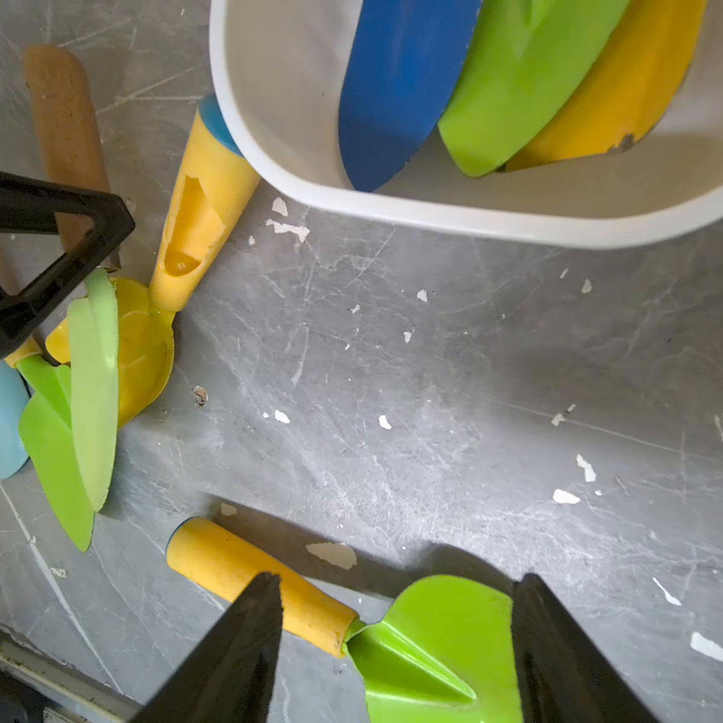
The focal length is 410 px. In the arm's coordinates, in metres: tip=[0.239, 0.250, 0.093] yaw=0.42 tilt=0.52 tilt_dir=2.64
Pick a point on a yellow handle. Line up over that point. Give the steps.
Yellow handle: at (218, 179)
Spot straight below the gripper: (451, 475)
Offset right in the picture: about -0.075 m
Offset up in the picture: about 0.109 m
Picture right, in the arm's axes = (cos(yaw), sin(yaw)) = (cos(0.42), sin(0.42)) = (0.913, 0.408)
Picture up, in the arm's axes = (-sin(yaw), cos(yaw)) = (-0.408, 0.913)
Move = offset right * picture right + offset up * picture up = -0.075 * (0.913, 0.408) + 0.109 * (-0.408, 0.913) = (-0.113, 0.069) m
New position = tip + move = (0.239, 0.250) + (-0.113, 0.069) = (0.126, 0.319) m
Length of the move = sqrt((-0.113)^2 + 0.069^2) = 0.132 m
Lined up to begin with (within 0.02 m)? 0.132 >= 0.02, so no
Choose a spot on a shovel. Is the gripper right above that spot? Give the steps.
Shovel: at (435, 656)
Spot straight below the gripper: (451, 475)
Offset right in the picture: about -0.001 m
Offset up in the picture: about -0.062 m
Picture right, in the arm's axes = (cos(yaw), sin(yaw)) = (cos(0.42), sin(0.42)) = (0.913, 0.408)
Picture up, in the arm's axes = (-sin(yaw), cos(yaw)) = (-0.408, 0.913)
Move = offset right * picture right + offset up * picture up = -0.001 * (0.913, 0.408) + (-0.062) * (-0.408, 0.913) = (0.024, -0.057) m
New position = tip + move = (0.239, 0.250) + (0.024, -0.057) = (0.263, 0.193) m
Length of the move = sqrt(0.024^2 + (-0.057)^2) = 0.062 m
Lined up (within 0.02 m)? 0.062 >= 0.02, so no
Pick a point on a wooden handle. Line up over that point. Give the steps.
Wooden handle: at (61, 109)
Spot straight below the gripper: (451, 475)
Offset right in the picture: about -0.160 m
Offset up in the picture: about 0.147 m
Picture right, in the arm's axes = (cos(yaw), sin(yaw)) = (cos(0.42), sin(0.42)) = (0.913, 0.408)
Picture up, in the arm's axes = (-sin(yaw), cos(yaw)) = (-0.408, 0.913)
Move = offset right * picture right + offset up * picture up = -0.160 * (0.913, 0.408) + 0.147 * (-0.408, 0.913) = (-0.206, 0.069) m
New position = tip + move = (0.239, 0.250) + (-0.206, 0.069) = (0.033, 0.319) m
Length of the move = sqrt((-0.206)^2 + 0.069^2) = 0.217 m
Lined up to begin with (within 0.02 m)? 0.217 >= 0.02, so no
